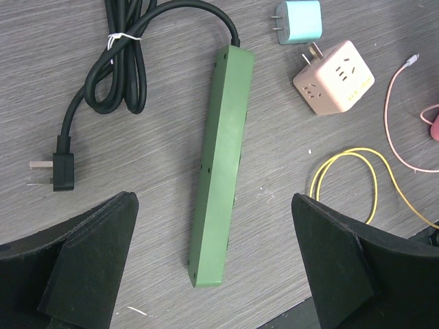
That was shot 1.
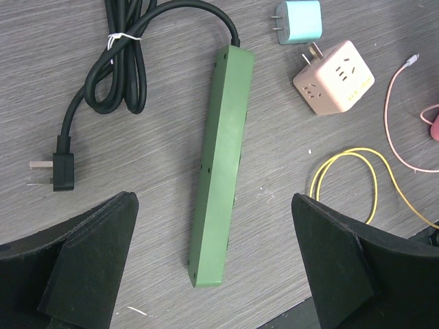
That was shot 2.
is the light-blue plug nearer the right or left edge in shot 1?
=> right
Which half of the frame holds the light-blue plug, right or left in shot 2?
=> right
